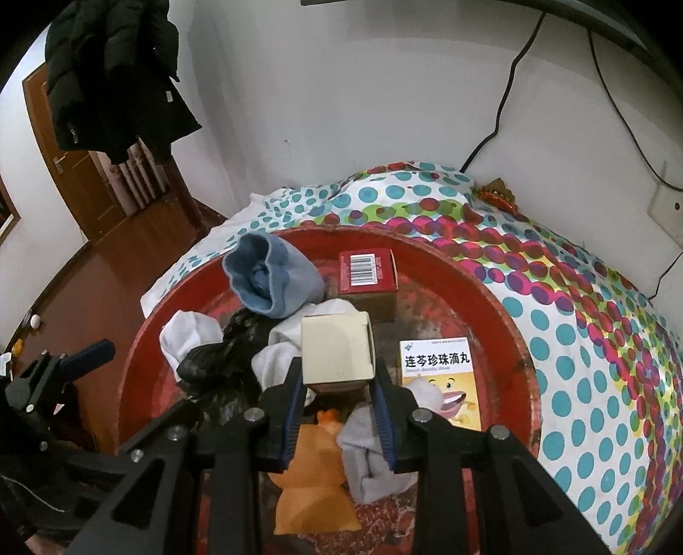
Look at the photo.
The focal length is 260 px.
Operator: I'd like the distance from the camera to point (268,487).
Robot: 14.4 cm
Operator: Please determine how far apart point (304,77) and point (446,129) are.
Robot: 31.7 cm
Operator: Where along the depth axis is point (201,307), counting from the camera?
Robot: 24.8 cm
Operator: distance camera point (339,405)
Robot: 16.0 cm
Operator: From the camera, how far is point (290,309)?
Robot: 17.8 cm
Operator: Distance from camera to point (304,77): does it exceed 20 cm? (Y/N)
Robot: Y
